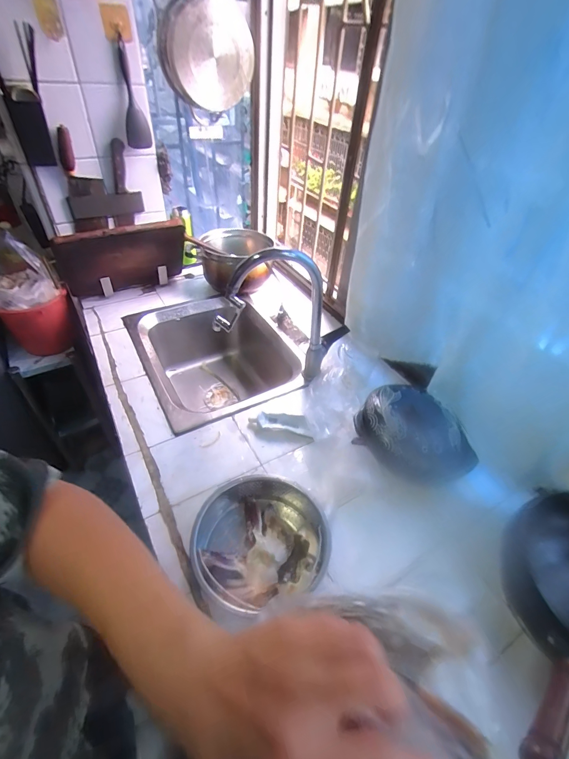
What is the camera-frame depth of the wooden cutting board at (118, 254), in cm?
105.9
